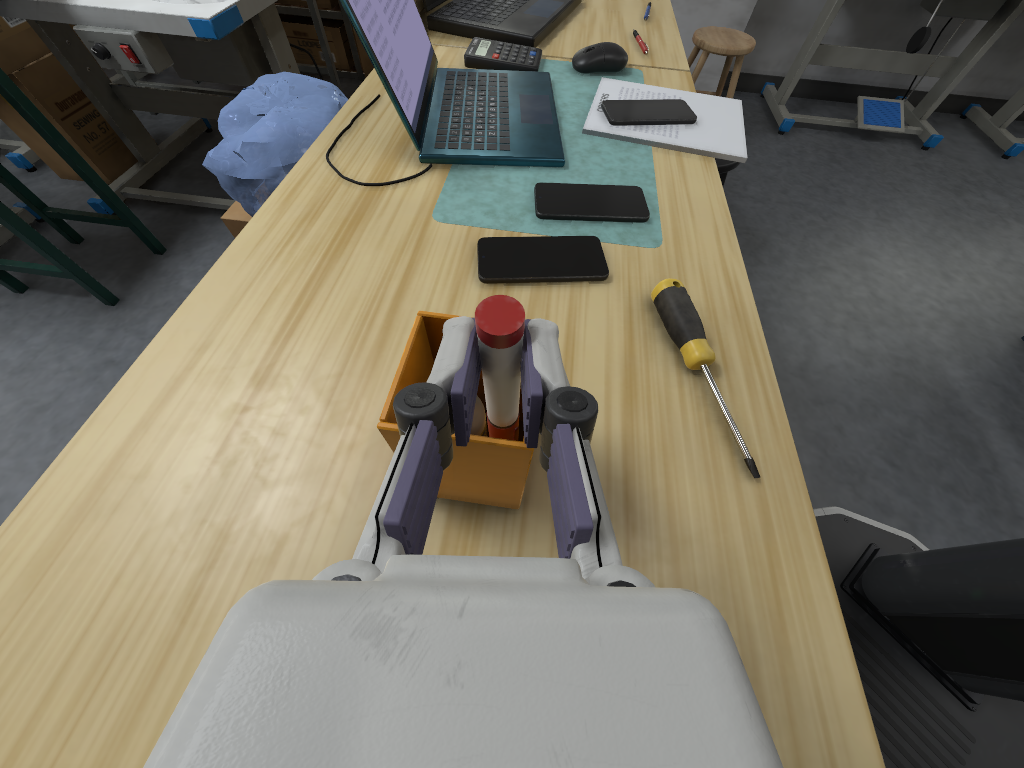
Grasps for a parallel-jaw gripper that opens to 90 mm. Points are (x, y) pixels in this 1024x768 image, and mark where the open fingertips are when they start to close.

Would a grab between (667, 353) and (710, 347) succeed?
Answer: Yes

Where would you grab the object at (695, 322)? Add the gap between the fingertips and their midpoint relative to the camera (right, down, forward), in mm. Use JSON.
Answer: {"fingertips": [[656, 345], [711, 335]], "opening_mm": 63, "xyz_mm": [177, -45, 379]}

